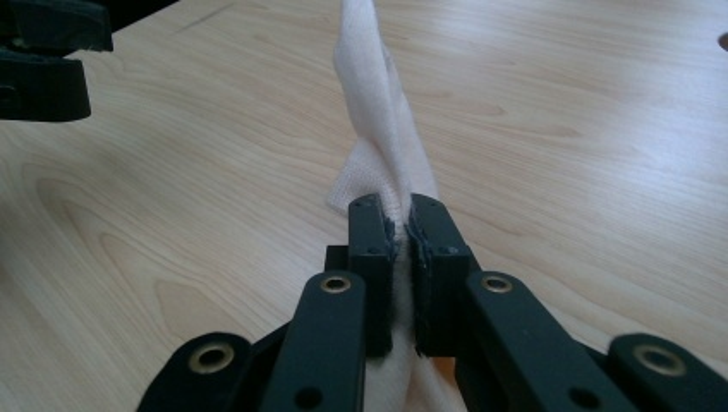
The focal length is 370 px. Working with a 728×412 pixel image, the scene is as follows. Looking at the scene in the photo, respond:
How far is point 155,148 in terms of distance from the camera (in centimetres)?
27.6

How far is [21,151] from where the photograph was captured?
0.949 ft

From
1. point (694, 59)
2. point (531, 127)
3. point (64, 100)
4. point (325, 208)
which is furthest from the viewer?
point (694, 59)

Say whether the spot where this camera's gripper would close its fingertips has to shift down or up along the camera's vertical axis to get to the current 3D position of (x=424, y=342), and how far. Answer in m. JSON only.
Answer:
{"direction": "down", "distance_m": 0.021}

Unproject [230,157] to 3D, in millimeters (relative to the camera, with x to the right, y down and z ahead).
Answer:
(-93, -35, 262)

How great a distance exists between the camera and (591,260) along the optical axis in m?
0.183

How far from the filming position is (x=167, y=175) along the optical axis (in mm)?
255

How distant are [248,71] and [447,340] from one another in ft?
1.045

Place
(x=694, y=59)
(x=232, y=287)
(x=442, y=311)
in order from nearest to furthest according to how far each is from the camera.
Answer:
1. (x=442, y=311)
2. (x=232, y=287)
3. (x=694, y=59)

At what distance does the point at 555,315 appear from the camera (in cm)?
16.8

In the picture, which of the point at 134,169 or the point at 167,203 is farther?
the point at 134,169

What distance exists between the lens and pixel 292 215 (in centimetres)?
22.2

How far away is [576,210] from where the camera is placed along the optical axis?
20.2 cm

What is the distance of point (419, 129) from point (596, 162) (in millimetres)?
110

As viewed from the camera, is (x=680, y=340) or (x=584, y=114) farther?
(x=584, y=114)

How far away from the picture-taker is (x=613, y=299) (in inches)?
6.67

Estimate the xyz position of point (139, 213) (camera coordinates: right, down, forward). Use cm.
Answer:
(-14.1, 0.4, 23.5)

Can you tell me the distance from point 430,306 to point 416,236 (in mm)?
18

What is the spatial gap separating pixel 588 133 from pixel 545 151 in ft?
0.111

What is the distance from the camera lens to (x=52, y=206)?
24.7cm

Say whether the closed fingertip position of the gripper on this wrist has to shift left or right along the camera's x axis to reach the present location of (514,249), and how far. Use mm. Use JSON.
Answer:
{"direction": "right", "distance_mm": 69}

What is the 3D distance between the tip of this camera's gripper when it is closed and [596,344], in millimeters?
114

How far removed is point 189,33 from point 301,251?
0.319 m

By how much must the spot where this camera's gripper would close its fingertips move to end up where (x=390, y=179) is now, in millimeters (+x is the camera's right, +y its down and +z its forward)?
(0, -17, 4)

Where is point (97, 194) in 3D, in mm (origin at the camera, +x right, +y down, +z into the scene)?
(-179, -8, 250)

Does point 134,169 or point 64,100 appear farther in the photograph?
point 134,169

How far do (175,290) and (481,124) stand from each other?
0.215 meters
